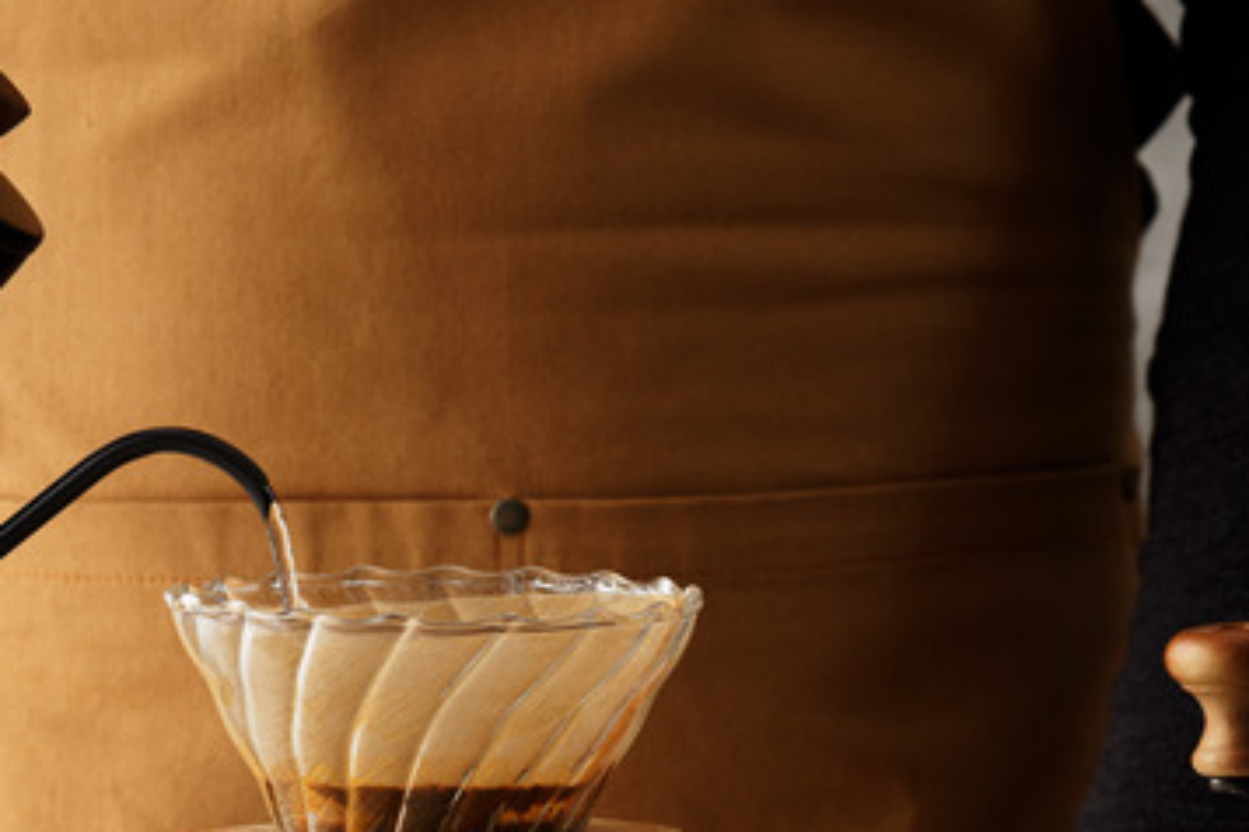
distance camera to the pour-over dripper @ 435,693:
94 cm
